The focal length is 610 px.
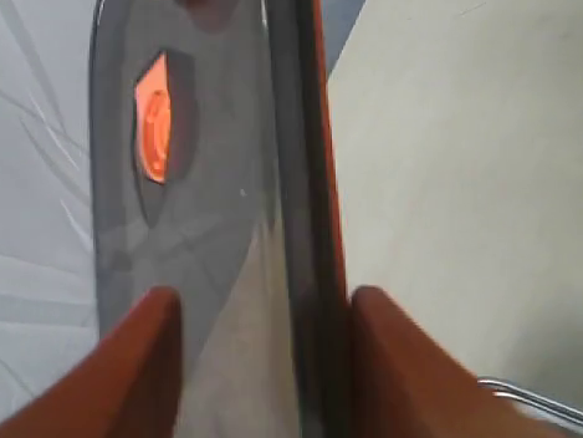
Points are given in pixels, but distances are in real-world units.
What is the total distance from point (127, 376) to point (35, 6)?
1.546 feet

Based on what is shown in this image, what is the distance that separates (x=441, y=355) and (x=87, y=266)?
52.0 centimetres

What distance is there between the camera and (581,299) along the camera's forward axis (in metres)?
0.370

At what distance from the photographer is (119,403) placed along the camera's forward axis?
7.8 cm

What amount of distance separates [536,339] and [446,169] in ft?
0.484

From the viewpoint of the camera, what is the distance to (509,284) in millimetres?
405

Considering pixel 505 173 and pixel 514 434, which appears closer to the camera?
pixel 514 434

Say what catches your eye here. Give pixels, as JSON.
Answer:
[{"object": "small orange valve", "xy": [156, 136]}, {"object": "lid", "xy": [235, 213]}]

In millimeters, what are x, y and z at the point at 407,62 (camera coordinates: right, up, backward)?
(106, 143, -560)

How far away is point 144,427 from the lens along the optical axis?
0.091 metres

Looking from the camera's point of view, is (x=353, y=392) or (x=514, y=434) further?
(x=353, y=392)

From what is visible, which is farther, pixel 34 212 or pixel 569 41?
pixel 34 212

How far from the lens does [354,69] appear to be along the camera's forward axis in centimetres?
61.3

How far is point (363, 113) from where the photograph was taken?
57.5 cm

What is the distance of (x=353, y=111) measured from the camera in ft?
1.929

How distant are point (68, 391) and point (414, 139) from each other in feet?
1.517

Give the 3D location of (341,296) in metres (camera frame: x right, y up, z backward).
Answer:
(0.009, -0.014, -0.109)

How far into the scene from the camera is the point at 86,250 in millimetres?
561
